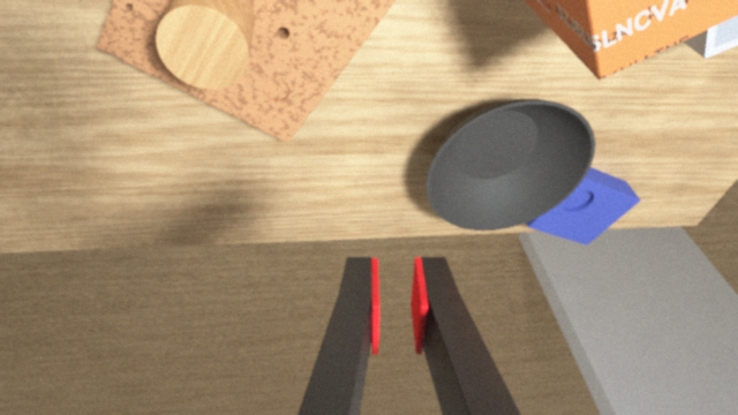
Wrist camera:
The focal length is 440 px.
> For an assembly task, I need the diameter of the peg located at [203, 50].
roughly 0.05 m
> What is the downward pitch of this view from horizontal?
roughly 44°
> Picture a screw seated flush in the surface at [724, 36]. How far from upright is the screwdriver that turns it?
roughly 89°
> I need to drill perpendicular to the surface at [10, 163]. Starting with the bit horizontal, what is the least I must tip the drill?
roughly 90°
